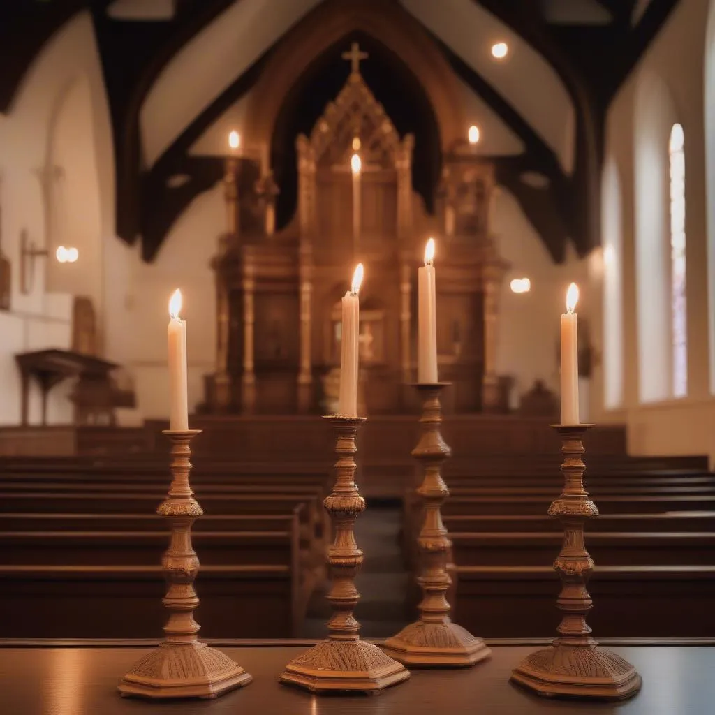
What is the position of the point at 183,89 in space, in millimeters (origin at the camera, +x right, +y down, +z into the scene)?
(-2918, -4503, 16156)

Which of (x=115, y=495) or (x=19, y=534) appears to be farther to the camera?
(x=115, y=495)

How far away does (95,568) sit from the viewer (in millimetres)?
3732

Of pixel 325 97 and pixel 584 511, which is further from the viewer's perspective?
pixel 325 97

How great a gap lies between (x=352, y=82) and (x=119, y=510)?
11347 mm

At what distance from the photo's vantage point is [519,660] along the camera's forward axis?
1.72m

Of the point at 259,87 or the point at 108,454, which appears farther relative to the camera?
the point at 259,87

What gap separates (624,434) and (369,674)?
11078 millimetres

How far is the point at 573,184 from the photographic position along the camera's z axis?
15766mm

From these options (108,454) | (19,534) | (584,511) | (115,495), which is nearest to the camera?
(584,511)

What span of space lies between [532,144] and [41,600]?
1453 cm

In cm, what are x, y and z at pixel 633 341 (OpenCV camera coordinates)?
(360, -21, 1253)

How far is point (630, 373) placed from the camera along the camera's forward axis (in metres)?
12.7

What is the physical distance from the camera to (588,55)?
1373 centimetres

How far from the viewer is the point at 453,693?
1.51 m

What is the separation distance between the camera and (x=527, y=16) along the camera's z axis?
13.6m

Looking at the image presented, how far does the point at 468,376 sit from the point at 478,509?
9.78 m

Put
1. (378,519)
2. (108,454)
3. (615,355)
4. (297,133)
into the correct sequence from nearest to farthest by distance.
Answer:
1. (378,519)
2. (108,454)
3. (615,355)
4. (297,133)

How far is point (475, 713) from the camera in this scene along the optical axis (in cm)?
141

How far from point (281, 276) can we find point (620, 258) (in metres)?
5.11

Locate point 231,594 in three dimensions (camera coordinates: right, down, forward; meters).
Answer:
(-0.51, 0.96, 3.88)

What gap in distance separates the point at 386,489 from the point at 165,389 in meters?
7.40

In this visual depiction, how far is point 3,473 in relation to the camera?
7.63 metres
